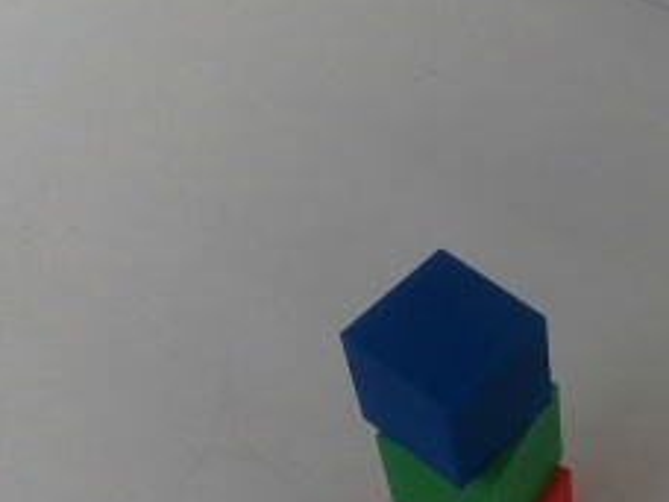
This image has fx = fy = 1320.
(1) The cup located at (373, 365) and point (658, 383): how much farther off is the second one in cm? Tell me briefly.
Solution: The camera can't see the cup from here.
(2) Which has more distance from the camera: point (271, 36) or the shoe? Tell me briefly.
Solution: I don't see any shoe in this image.
(3) Point to a blue cube, then give the depth in cm.
Solution: (453, 362), 43.2 centimetres
